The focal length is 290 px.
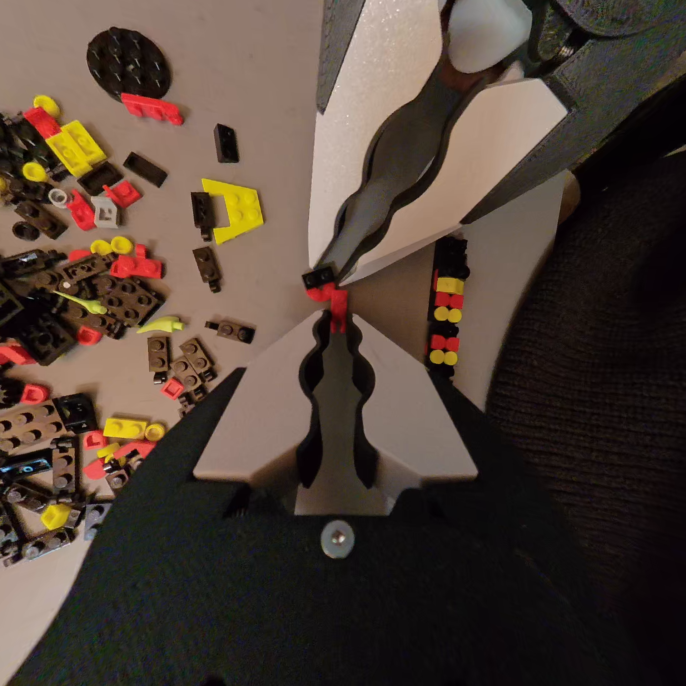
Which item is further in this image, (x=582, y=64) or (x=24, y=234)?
(x=24, y=234)

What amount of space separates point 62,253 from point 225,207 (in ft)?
0.24

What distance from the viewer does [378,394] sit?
0.09m

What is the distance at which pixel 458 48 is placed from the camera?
0.320ft

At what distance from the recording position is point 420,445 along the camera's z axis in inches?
2.80

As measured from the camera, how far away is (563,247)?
0.18 m

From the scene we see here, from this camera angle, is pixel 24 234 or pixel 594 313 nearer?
pixel 24 234

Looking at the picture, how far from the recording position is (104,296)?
0.424ft

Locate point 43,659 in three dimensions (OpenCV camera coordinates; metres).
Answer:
(-0.043, 0.045, 0.041)

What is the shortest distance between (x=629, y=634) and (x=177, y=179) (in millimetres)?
311

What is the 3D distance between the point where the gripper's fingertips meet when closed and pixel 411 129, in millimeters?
116

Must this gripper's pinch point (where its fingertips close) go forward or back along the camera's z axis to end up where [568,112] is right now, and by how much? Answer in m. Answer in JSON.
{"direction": "back", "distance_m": 0.068}

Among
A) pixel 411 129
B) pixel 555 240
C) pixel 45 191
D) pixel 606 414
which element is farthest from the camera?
pixel 555 240

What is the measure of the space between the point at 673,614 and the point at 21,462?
28.9 centimetres

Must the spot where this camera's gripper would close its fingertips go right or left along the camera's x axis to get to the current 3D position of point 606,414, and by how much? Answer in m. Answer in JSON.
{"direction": "right", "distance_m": 0.132}

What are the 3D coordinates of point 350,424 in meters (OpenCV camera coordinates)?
(0.004, 0.045, 0.159)

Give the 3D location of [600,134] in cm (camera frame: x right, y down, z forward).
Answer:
(7.7, -6.2, 8.6)

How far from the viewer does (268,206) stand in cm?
14.8

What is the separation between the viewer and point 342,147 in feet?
0.33

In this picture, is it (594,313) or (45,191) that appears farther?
(594,313)

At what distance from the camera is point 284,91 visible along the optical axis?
14.9 centimetres

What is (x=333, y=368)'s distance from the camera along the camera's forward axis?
156 millimetres

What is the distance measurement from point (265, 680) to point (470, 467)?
5.1 centimetres

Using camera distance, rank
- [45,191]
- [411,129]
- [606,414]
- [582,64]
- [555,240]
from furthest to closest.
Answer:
[555,240], [411,129], [606,414], [45,191], [582,64]

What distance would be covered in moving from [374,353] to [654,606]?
0.18 m

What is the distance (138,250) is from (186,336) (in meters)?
0.04

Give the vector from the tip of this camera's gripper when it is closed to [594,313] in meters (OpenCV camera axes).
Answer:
(0.143, -0.002, 0.011)
